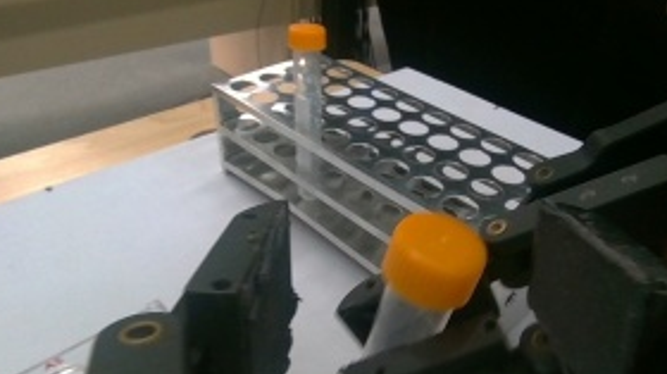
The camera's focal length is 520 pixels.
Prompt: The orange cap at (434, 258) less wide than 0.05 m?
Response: Yes.

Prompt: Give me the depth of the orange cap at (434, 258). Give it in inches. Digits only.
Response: 4.1

